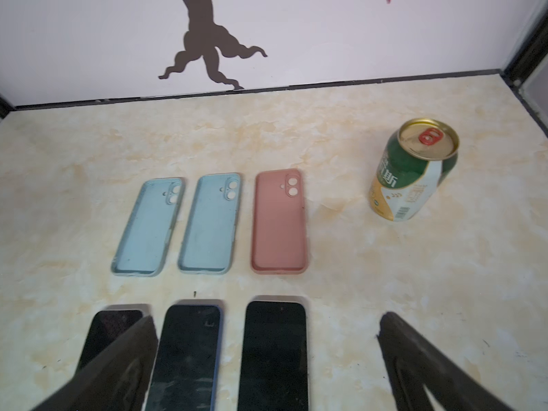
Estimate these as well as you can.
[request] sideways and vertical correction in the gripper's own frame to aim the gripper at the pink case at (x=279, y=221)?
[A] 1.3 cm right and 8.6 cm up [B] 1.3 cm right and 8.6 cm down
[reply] B
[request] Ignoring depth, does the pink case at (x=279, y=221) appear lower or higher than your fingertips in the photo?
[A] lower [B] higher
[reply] B
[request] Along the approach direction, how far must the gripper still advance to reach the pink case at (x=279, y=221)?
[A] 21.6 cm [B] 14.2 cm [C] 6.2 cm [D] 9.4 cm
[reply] A
